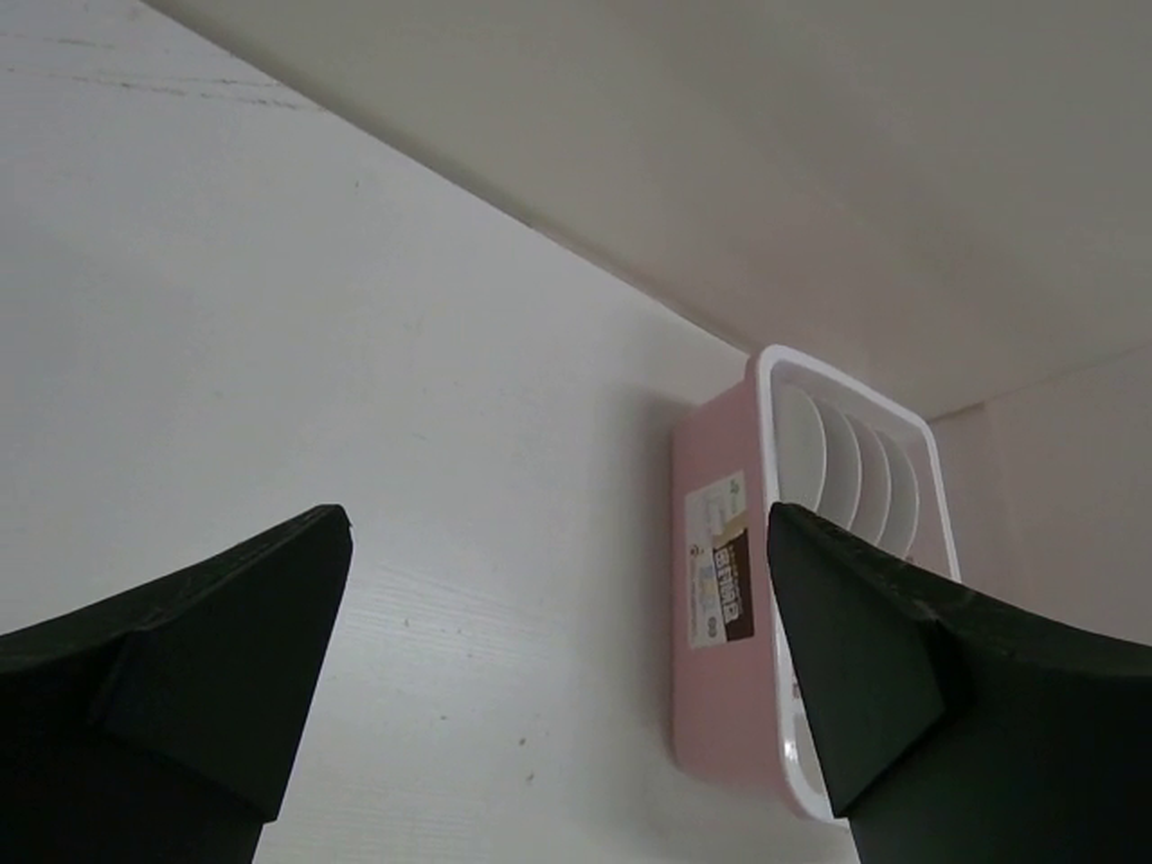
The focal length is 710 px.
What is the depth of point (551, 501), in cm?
62.6
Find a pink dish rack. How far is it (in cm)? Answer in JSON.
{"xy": [742, 737], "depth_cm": 54.1}
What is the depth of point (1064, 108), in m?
0.57
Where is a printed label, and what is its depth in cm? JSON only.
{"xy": [713, 508], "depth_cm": 65.2}
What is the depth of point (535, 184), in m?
0.69
